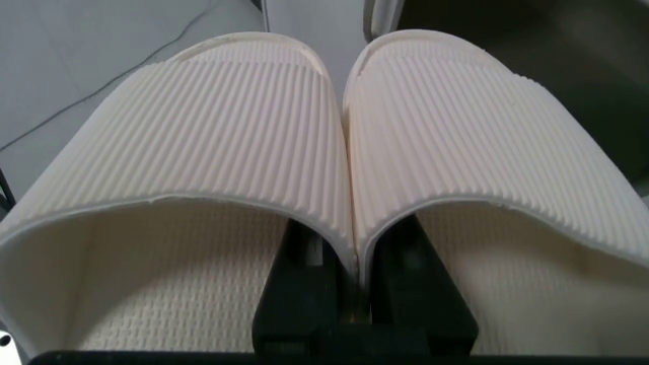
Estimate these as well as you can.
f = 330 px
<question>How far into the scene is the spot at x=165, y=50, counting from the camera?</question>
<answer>132 centimeters</answer>
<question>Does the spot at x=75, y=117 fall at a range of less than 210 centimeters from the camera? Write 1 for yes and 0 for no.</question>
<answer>1</answer>
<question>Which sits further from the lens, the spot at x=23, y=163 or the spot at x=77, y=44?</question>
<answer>the spot at x=77, y=44</answer>
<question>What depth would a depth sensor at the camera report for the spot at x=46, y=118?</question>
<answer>120 centimeters</answer>
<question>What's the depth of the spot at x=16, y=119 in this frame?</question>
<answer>119 centimeters</answer>
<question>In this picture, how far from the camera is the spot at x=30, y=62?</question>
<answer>126 centimeters</answer>
